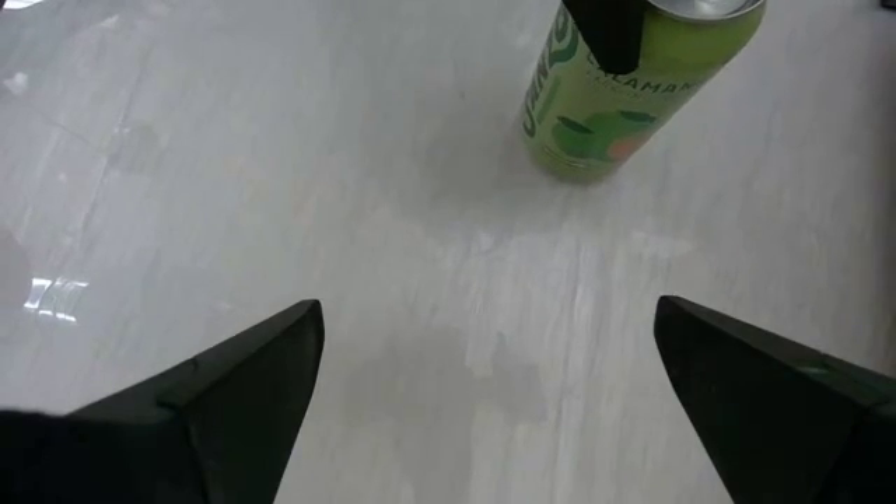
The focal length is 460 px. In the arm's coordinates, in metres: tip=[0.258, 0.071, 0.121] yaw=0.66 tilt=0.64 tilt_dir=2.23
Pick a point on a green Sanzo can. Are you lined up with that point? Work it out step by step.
Green Sanzo can: at (595, 111)
Going straight down, the gripper lands at: (469, 359)
Error right in the picture ≈ 0.049 m
Error up in the picture ≈ 0.094 m
Picture right, in the arm's axes = (cos(yaw), sin(yaw)) = (cos(0.66), sin(0.66)) = (0.790, 0.613)
Picture up, in the arm's axes = (-sin(yaw), cos(yaw)) = (-0.613, 0.790)
Move = error right × picture right + error up × picture up = 0.049 × (0.790, 0.613) + 0.094 × (-0.613, 0.790) = (-0.019, 0.104) m
Goal = tip + move = (0.258, 0.071) + (-0.019, 0.104) = (0.239, 0.175) m
Length of the move = √((-0.019)² + 0.104²) = 0.106 m
Lined up (within 0.02 m)? 0.106 ≥ 0.02, so no
